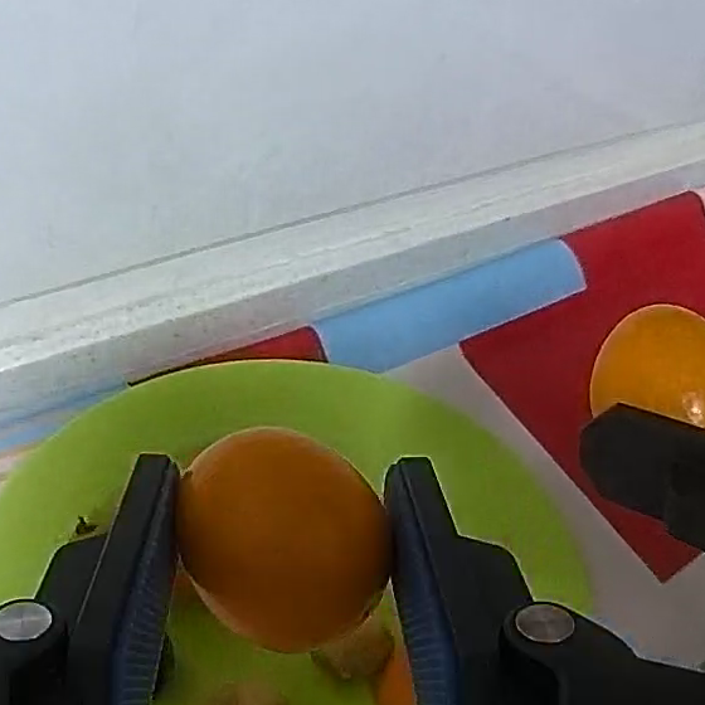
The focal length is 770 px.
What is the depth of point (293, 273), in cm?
33.5
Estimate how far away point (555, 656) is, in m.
0.071
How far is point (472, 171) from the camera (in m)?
0.369
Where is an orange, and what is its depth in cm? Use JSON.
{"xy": [280, 526], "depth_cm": 10.1}
